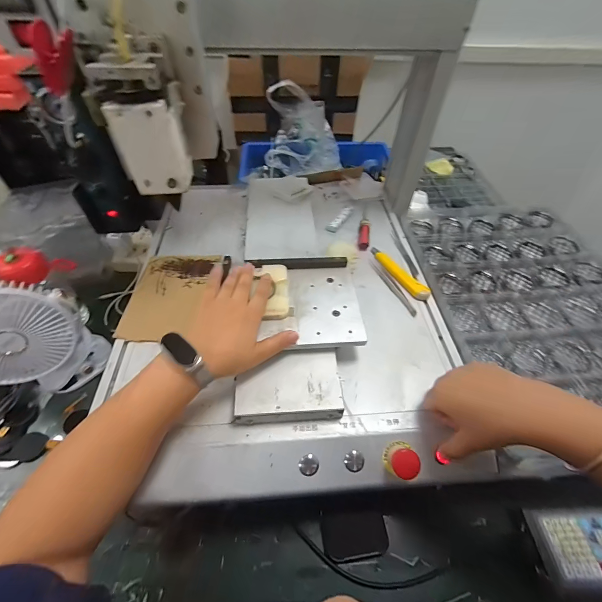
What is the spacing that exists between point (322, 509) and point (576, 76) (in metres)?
1.68

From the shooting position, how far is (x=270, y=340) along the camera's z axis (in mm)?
347

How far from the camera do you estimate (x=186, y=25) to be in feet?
1.16

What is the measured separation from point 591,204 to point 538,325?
1.20 meters

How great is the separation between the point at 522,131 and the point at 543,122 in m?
0.08

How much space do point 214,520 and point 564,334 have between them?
536mm

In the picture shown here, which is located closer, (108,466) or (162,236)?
(108,466)

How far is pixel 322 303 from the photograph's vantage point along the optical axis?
1.352 feet

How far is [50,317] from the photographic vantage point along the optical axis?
1.444 feet

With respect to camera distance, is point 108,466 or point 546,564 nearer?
point 108,466

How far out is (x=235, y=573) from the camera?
0.38 metres

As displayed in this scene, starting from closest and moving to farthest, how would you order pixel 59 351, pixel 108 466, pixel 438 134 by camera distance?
pixel 108 466 < pixel 59 351 < pixel 438 134

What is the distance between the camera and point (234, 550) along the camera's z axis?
389mm

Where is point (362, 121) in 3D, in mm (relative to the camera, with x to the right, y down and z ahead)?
(185, -538, 929)

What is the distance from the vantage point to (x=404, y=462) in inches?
12.47

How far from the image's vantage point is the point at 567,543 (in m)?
0.38

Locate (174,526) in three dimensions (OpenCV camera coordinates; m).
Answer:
(-0.158, 0.283, 0.389)

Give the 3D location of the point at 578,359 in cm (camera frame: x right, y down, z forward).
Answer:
(37.2, 7.8, 41.5)

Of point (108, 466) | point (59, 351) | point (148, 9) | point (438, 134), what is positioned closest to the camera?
point (108, 466)

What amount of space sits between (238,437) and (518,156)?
1.68m

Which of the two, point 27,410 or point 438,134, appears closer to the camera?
point 27,410

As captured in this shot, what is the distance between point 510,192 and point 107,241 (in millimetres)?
1659

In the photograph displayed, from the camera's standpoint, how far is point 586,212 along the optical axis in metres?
1.25
